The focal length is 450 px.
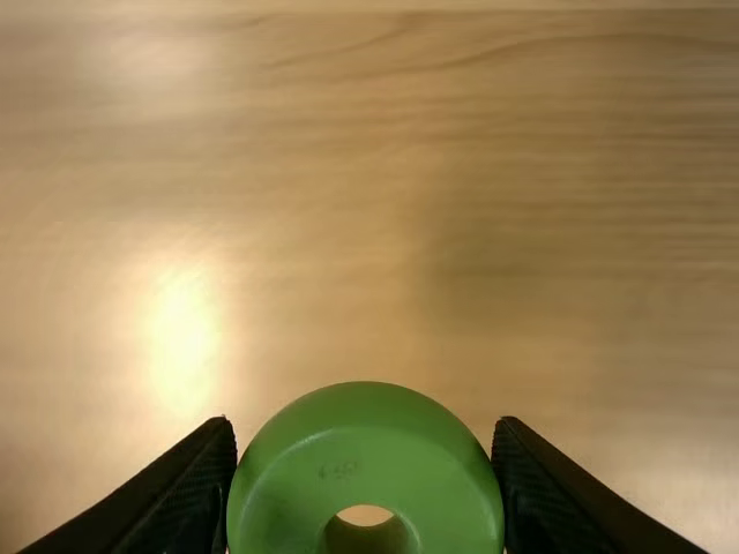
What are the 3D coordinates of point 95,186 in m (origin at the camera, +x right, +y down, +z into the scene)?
(-0.106, -0.037, 0.177)

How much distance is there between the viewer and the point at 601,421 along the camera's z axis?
0.19 m

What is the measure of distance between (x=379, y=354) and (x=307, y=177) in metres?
0.08

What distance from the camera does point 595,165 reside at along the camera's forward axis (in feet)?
0.55

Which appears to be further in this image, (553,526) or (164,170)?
(164,170)

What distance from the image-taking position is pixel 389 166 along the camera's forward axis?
17.1cm

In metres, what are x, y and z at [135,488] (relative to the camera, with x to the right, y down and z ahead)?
(-0.032, 0.030, 0.063)

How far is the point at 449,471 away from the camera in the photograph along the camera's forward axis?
7.6cm

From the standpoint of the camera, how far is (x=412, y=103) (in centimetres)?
16.6

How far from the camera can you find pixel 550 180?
0.17 metres

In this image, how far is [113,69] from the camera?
168 millimetres

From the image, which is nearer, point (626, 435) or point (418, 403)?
point (418, 403)

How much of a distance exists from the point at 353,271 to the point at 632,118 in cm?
11.8

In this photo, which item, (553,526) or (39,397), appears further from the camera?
(39,397)

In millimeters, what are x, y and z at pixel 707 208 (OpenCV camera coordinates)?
(131, -27, 168)

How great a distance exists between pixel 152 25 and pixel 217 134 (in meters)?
0.04

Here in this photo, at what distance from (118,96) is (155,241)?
0.186 feet

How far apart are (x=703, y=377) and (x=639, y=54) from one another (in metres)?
0.13

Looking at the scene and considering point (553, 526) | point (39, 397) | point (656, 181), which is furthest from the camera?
point (39, 397)

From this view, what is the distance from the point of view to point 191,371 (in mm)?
190

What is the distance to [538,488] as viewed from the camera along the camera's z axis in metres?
0.07

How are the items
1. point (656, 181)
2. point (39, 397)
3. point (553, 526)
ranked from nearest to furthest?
point (553, 526) < point (656, 181) < point (39, 397)

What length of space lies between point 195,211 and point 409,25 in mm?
107
